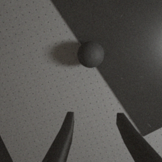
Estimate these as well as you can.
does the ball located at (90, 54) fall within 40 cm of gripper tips yep
